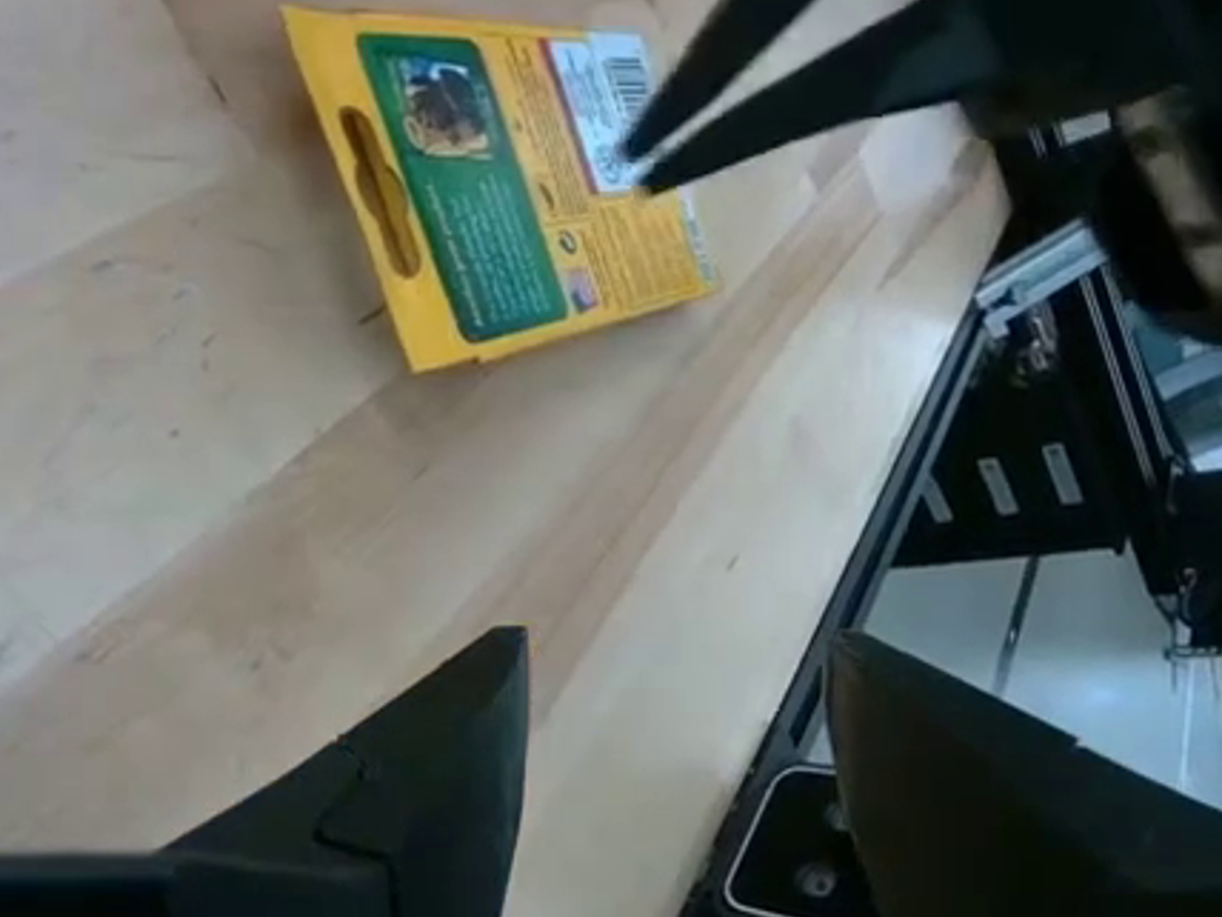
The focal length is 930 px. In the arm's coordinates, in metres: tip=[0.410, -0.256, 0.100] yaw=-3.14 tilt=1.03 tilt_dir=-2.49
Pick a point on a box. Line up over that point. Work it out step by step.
Box: pixel (532, 252)
Going straight down, the gripper lands at: (227, 671)
Offset right in the image ≈ 0.052 m
Offset up in the image ≈ 0.094 m
Image right, in the arm's axes = (cos(yaw), sin(yaw)) = (cos(-3.14), sin(-3.14)) = (-1.000, -0.002)
Image up, in the arm's axes = (-sin(yaw), cos(yaw)) = (0.002, -1.000)
Move = offset right × image right + offset up × image up = 0.052 × (-1.000, -0.002) + 0.094 × (0.002, -1.000) = (-0.052, -0.094) m
Target = tip + move = (0.410, -0.256) + (-0.052, -0.094) = (0.358, -0.350) m
Length of the move = √((-0.052)² + (-0.094)²) = 0.107 m
Lined up to begin with (within 0.02 m)? 0.107 ≥ 0.02, so no
